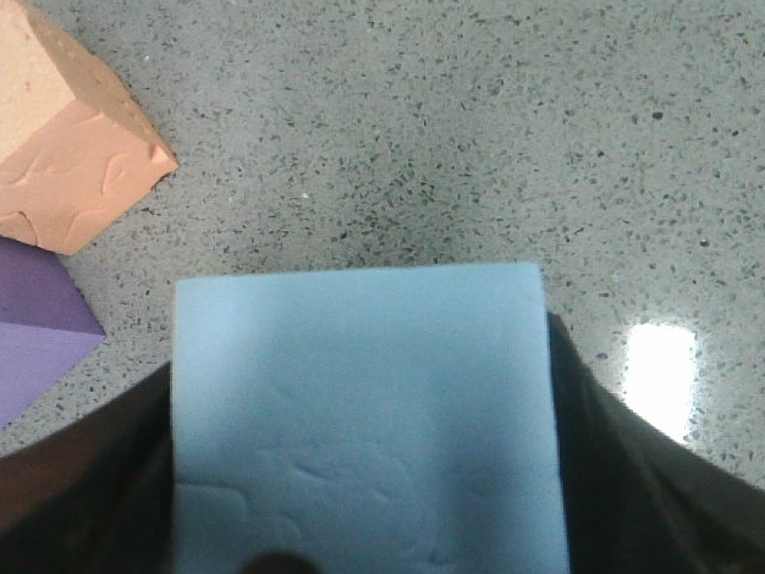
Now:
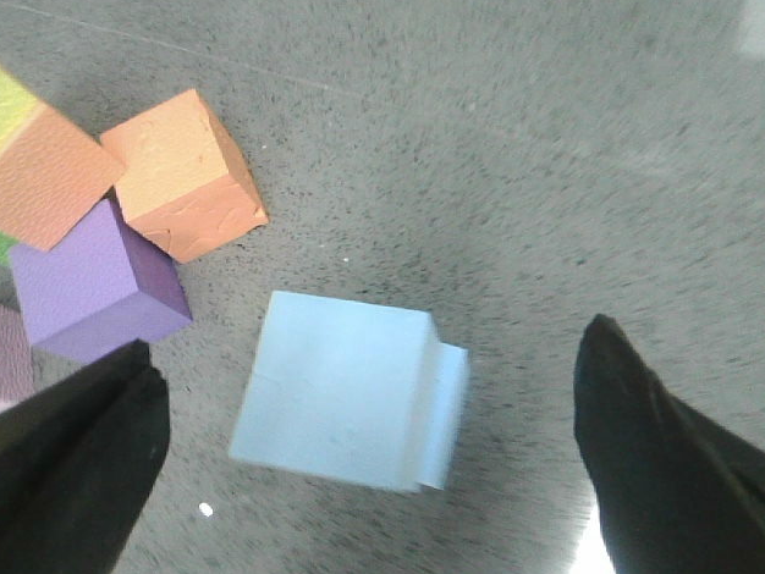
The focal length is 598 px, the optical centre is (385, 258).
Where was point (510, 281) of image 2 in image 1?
[555, 170]
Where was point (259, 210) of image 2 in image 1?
[158, 151]
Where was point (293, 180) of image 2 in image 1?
[200, 96]
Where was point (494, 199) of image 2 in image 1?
[502, 53]
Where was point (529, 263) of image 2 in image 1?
[578, 136]
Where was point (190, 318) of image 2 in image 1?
[101, 332]
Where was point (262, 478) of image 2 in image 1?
hidden
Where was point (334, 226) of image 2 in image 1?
[275, 150]
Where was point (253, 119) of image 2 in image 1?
[121, 21]
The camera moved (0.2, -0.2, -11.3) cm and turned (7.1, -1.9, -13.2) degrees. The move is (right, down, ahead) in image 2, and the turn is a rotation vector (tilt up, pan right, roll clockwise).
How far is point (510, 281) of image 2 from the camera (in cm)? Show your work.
In image 1: (555, 170)
Lens distortion: small
Corrected for the turn = (555, 170) rotated by (-7.1, 1.9, 13.2) degrees = (583, 287)
Disparity in x = 583 - 510 = 73 px
Pixels from centre = 583 - 385 = 198 px
Depth = (focal length · move right - pixels from centre · move ahead) / disparity = (598 · 0.2 - 198 · (-11.3)) / 73 = (119.6 - (-2237.4)) / 73 = 2357 / 73 = 32.3 cm
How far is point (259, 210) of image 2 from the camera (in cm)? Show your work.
In image 1: (158, 151)
Lens distortion: small
Corrected for the turn = (158, 151) rotated by (-7.1, 1.9, 13.2) degrees = (205, 181)
Disparity in x = 205 - 259 = -54 px
Pixels from centre = 205 - 385 = -180 px
Depth = (focal length · move right - pixels from centre · move ahead) / disparity = (598 · 0.2 - (-180) · (-11.3)) / (-54) = (119.6 - 2034) / (-54) = -1914.4 / (-54) = 35.5 cm
